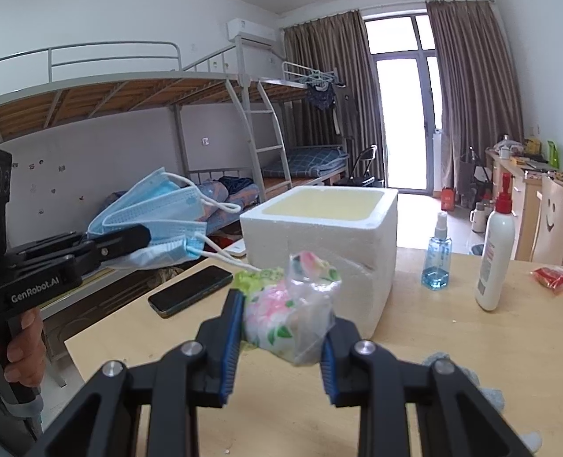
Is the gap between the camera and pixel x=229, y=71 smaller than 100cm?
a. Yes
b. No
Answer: b.
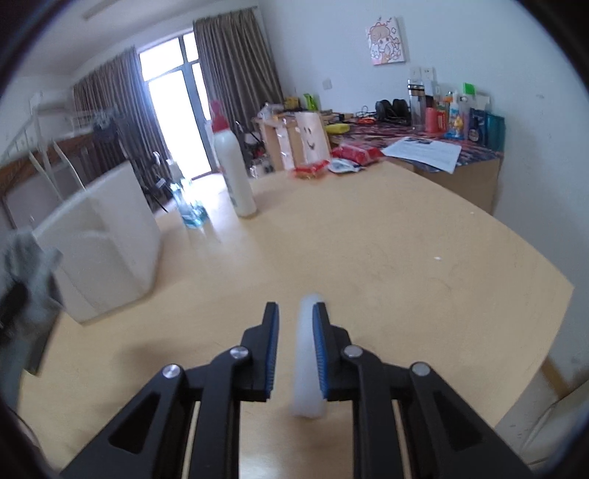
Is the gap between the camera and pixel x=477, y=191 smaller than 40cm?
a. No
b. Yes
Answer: a.
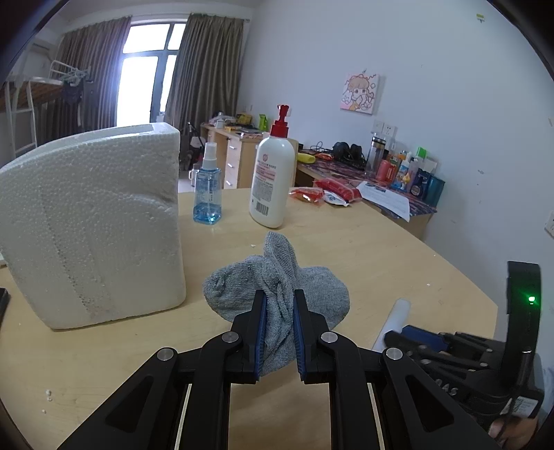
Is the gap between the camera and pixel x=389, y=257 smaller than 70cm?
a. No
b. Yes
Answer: b.
